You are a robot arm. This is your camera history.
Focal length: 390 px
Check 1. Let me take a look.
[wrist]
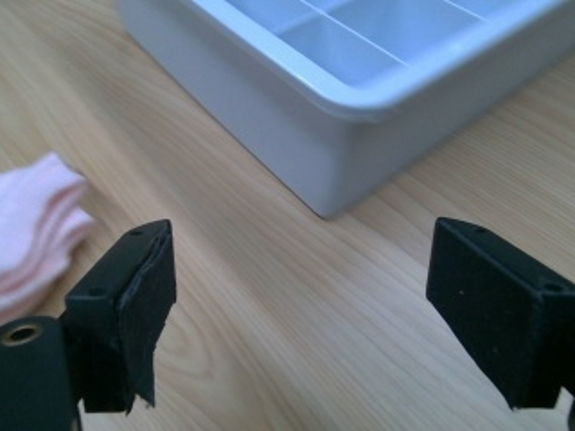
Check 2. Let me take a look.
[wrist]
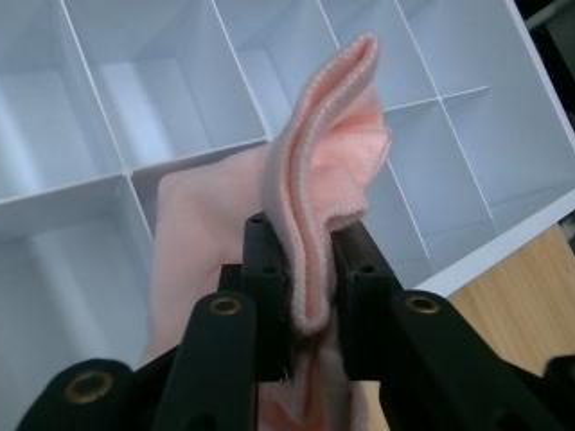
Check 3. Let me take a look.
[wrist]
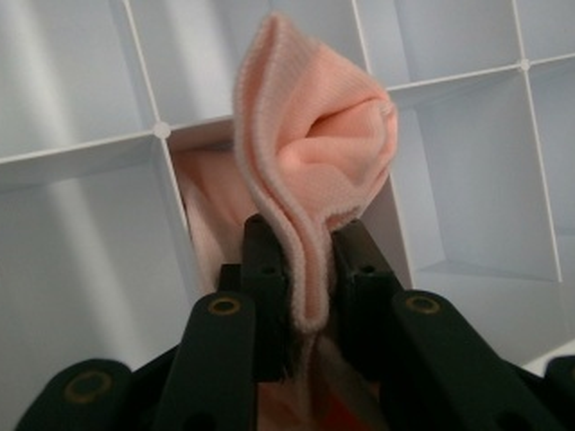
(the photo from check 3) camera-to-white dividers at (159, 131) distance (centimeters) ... 9
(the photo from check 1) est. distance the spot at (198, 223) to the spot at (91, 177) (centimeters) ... 7
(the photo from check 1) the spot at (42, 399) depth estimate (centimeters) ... 5
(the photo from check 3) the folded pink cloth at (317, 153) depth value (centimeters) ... 9
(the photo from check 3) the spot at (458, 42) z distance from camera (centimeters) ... 15
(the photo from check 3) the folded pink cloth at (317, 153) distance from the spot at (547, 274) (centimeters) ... 11
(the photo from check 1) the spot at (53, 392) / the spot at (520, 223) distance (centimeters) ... 21
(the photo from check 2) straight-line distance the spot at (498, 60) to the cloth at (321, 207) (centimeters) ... 22
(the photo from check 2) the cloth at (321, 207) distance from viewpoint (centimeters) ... 9
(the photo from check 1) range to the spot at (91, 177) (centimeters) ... 20
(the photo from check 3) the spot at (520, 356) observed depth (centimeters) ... 9
